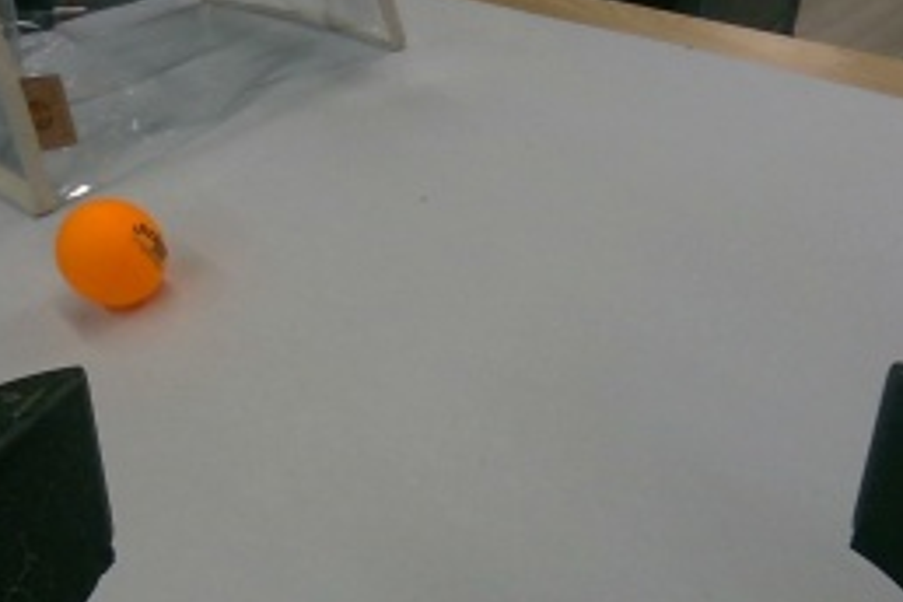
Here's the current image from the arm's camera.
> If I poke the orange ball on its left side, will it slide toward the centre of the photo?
Yes.
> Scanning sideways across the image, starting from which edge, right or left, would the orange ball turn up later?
Right.
